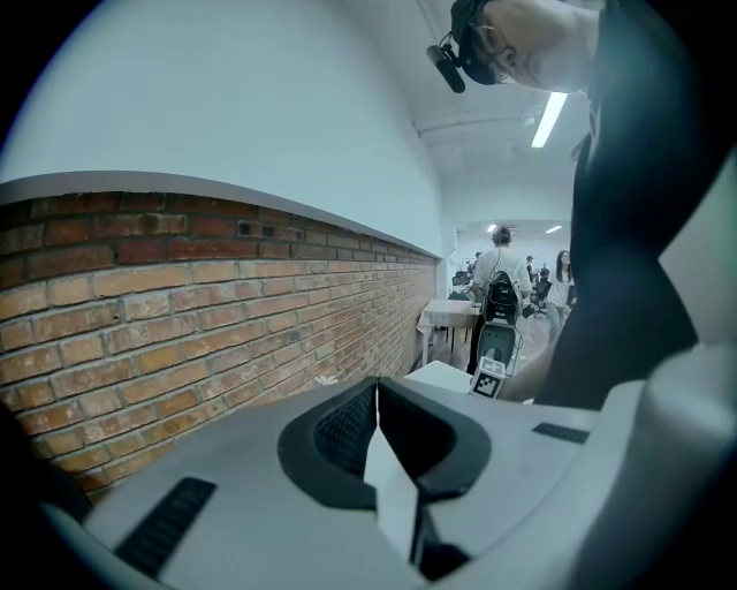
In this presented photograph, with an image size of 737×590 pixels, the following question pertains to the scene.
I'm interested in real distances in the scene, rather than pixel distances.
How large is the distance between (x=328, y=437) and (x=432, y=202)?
8.129ft

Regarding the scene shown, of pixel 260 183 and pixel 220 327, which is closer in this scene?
pixel 260 183

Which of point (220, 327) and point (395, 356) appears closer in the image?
point (220, 327)

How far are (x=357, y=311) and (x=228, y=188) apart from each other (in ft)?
2.492

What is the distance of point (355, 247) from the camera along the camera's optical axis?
884mm

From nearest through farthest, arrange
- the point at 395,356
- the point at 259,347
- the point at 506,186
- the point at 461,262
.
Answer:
the point at 259,347
the point at 395,356
the point at 506,186
the point at 461,262

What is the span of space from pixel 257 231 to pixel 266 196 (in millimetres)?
139

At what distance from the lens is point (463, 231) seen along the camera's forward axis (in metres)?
4.015

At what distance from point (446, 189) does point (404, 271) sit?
7.871ft

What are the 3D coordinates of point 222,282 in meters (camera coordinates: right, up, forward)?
(-0.385, 0.029, 0.372)

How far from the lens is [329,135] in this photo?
18.46 inches

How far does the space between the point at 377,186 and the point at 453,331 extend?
2.452m

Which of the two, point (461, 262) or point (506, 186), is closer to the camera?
point (506, 186)

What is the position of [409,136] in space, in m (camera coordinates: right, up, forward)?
(0.348, 1.429, 1.242)

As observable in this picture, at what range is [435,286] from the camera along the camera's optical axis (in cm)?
311.8

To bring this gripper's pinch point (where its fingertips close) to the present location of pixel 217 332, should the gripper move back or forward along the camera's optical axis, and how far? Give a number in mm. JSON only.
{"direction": "forward", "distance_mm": 249}

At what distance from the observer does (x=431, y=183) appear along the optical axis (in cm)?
201.7

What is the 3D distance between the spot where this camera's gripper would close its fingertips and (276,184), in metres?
0.458

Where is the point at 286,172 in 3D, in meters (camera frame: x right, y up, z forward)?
(-0.215, 0.309, 0.363)

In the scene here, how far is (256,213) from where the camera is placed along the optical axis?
0.433 m

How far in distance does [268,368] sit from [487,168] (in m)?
3.949

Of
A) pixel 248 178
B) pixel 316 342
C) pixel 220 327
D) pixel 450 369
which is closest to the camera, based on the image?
pixel 248 178

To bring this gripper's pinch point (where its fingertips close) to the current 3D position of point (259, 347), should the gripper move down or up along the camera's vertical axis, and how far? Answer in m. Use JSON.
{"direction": "down", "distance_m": 0.110}

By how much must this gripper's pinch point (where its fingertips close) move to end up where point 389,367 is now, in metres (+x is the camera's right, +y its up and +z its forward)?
(0.145, -0.543, 1.242)

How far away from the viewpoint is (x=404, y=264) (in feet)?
5.124

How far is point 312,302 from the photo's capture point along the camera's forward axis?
2.137 feet

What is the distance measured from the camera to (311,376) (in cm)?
64.5
